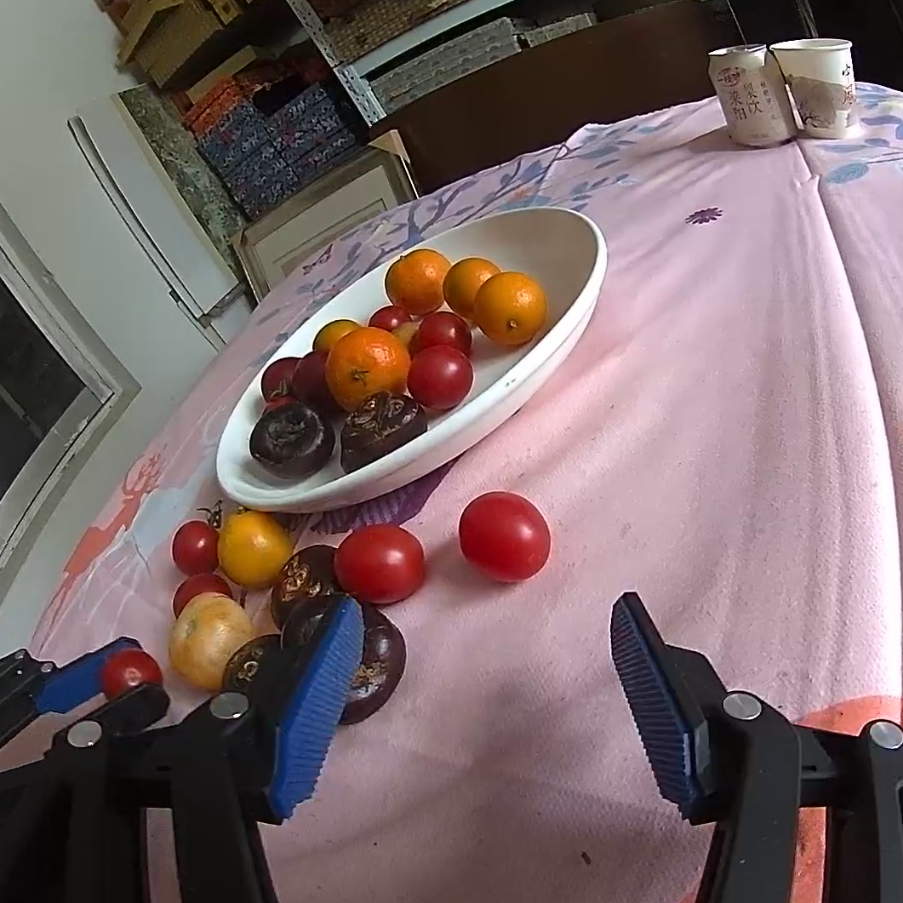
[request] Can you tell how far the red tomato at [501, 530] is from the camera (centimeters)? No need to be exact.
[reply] 16
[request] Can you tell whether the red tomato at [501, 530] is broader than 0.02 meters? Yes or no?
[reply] Yes
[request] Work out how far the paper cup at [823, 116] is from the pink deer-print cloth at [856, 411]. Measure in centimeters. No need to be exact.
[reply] 34
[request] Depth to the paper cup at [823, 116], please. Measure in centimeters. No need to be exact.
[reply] 29
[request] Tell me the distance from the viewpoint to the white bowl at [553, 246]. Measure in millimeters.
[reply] 292
